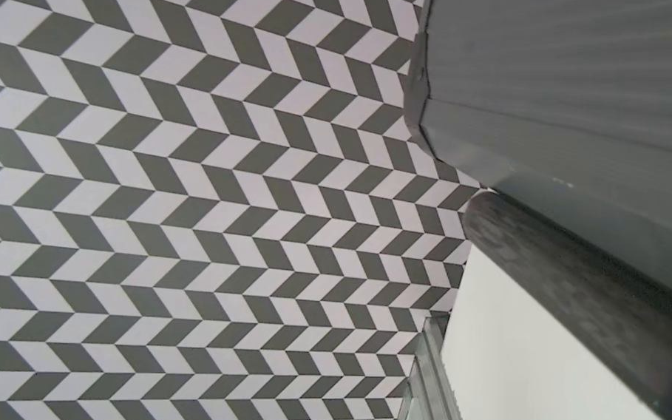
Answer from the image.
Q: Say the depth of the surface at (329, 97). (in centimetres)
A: 43.4
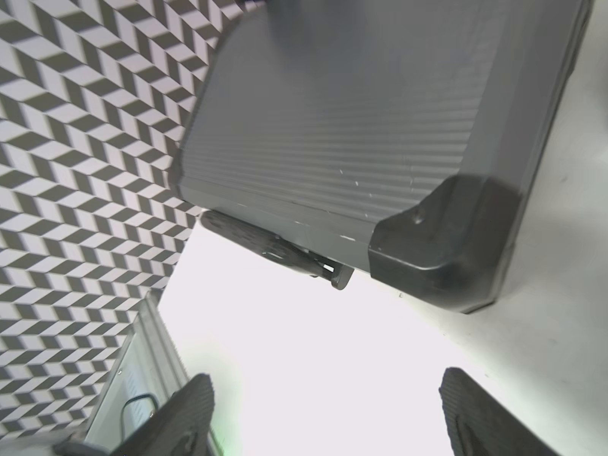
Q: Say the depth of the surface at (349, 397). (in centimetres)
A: 20.5
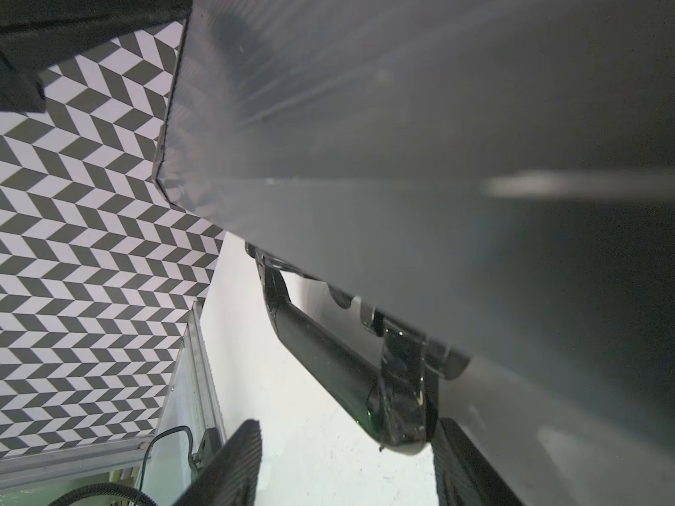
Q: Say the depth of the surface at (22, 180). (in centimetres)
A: 29.9
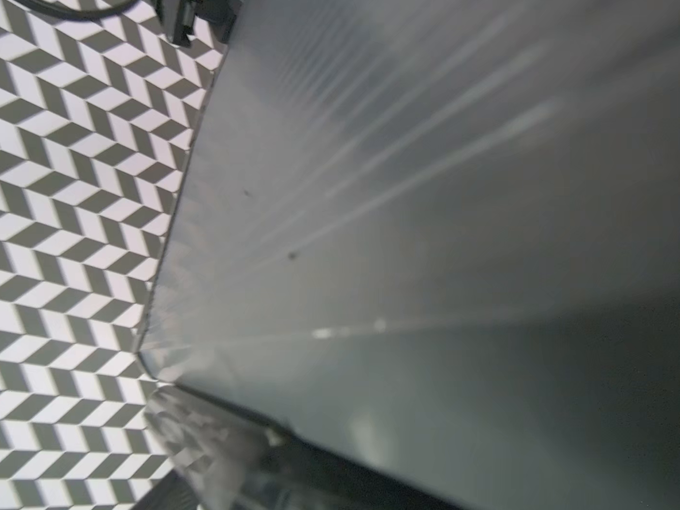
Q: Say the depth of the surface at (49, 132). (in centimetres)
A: 35.9
